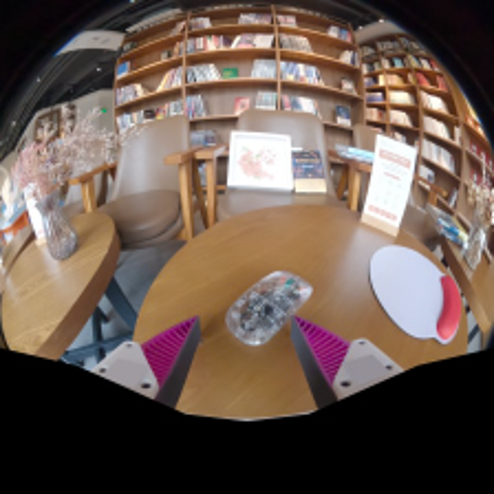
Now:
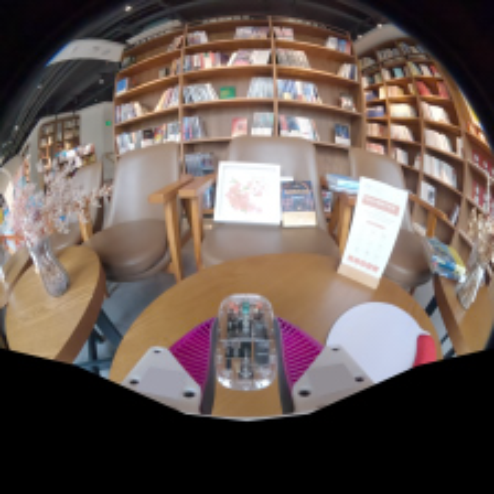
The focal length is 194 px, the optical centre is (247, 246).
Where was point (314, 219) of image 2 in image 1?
[324, 186]
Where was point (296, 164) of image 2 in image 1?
[305, 136]
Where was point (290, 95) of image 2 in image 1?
[292, 77]
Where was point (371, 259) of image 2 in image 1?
[390, 208]
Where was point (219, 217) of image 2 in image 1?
[232, 182]
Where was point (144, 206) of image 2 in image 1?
[152, 176]
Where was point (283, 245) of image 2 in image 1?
[299, 207]
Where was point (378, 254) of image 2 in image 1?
[395, 204]
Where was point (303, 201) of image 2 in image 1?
[313, 170]
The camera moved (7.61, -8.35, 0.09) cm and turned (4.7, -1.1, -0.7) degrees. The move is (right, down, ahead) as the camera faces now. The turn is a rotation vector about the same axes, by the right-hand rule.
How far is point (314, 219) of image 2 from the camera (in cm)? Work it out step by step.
Match in image 1: (324, 186)
Lens distortion: too large to triangulate
Depth by eye ≈ 84.3 cm
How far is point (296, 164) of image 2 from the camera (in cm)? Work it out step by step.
Match in image 1: (305, 136)
Lens distortion: too large to triangulate
Depth by eye ≈ 89.0 cm
